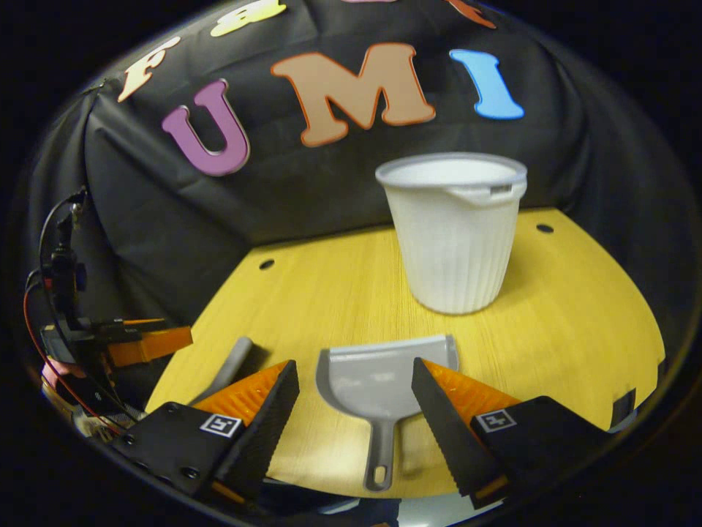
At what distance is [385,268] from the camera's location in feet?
1.742

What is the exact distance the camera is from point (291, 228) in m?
0.668

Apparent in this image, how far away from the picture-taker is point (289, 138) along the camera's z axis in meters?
0.467

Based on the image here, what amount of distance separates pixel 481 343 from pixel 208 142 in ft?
2.544

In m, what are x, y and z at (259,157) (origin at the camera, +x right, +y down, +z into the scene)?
(-0.229, -0.300, 0.497)

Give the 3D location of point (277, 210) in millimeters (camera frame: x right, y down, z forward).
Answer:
(-205, -168, 616)

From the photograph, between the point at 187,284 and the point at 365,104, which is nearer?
the point at 365,104

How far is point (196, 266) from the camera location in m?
0.612

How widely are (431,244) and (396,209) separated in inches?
2.84

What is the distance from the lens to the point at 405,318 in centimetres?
40.2

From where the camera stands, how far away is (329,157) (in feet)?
1.656

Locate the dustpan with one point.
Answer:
(378, 384)

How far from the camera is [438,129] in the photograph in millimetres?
431

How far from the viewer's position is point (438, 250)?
0.976ft

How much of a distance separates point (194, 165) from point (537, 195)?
985 millimetres

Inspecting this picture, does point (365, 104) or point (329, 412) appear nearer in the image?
point (329, 412)

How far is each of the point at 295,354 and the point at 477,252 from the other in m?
0.349

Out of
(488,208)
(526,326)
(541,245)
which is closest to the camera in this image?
(488,208)
